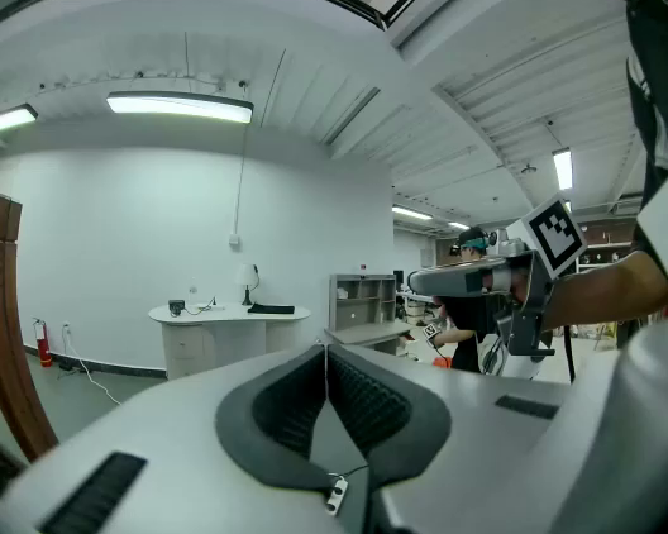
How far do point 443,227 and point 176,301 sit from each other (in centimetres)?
564.0

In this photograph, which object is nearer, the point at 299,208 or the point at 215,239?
the point at 215,239

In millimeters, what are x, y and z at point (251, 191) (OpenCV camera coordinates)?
(-799, -726, 1658)

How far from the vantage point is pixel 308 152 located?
1.924 m

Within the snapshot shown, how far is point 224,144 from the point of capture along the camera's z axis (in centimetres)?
149.8

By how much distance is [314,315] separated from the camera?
200.3 centimetres

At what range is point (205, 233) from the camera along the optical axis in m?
1.483

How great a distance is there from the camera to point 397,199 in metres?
3.539

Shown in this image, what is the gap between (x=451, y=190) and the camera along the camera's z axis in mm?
3098

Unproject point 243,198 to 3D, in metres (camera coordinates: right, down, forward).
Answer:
(-0.860, -0.654, 1.628)

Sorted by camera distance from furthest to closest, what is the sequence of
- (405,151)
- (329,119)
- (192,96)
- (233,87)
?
(405,151), (329,119), (233,87), (192,96)

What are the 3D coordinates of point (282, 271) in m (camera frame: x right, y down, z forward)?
(-0.504, 0.047, 1.834)

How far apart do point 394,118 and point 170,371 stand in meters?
2.927

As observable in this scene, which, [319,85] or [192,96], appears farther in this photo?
[319,85]

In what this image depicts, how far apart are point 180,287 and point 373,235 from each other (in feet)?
7.155

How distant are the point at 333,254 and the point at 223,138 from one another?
5.567 ft

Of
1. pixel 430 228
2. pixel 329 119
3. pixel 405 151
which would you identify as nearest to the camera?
pixel 329 119

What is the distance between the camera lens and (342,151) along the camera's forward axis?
6.265 feet

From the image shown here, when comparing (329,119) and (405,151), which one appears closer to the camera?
(329,119)

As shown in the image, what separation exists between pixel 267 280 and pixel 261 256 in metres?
0.240

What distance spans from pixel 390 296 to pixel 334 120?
84.30 inches

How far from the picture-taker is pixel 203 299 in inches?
58.63

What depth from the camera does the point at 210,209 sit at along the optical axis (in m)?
1.491
